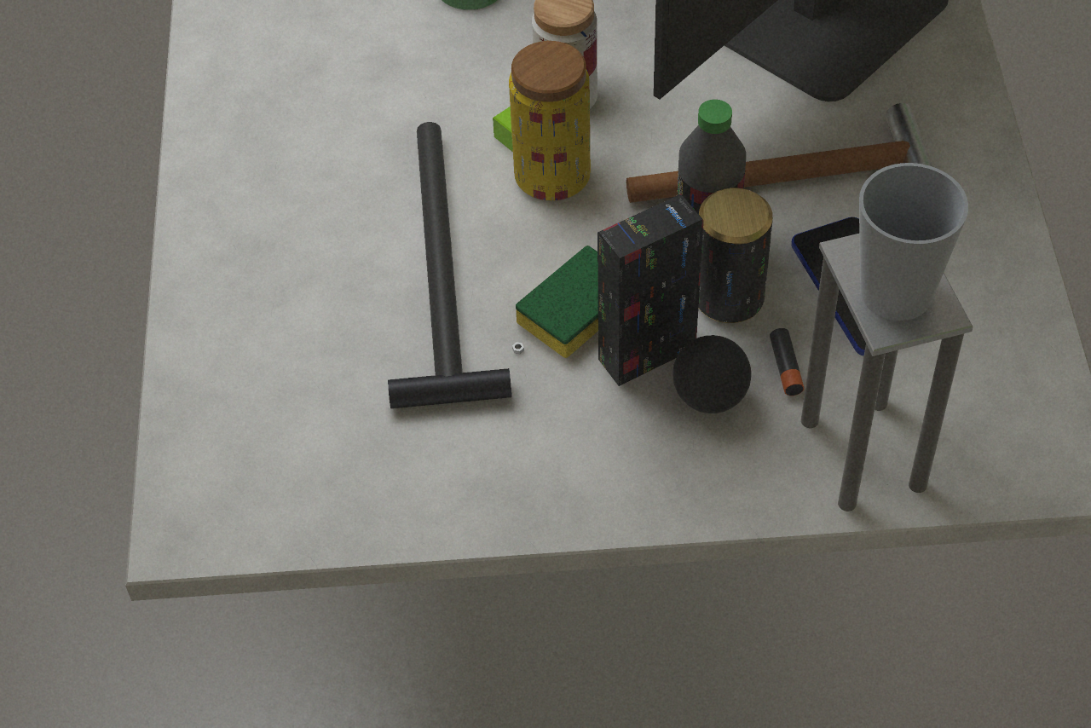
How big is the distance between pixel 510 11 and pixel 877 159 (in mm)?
440

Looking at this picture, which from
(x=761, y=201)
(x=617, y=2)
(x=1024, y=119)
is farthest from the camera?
(x=1024, y=119)

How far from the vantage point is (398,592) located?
103.33 inches

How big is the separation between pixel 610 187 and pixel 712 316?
194mm

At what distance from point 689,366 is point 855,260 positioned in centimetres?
21.6

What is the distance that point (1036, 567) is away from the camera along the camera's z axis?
2620mm

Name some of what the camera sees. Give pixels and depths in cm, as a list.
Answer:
- jar (550, 120): 176.6 cm

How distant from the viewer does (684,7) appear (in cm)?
173.8

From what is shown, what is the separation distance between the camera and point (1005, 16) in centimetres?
328.2

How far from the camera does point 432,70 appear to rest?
1.977m

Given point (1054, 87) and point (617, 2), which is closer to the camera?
point (617, 2)

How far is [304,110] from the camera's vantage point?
1947mm

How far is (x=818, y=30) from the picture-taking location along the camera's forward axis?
6.506ft

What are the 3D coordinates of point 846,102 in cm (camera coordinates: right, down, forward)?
(30.8, -26.7, 193.2)

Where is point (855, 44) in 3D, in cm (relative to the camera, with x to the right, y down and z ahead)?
(32.3, -33.3, 196.9)

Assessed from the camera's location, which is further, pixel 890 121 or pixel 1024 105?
pixel 1024 105

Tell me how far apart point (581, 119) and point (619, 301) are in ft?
0.791

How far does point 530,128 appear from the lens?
1781mm
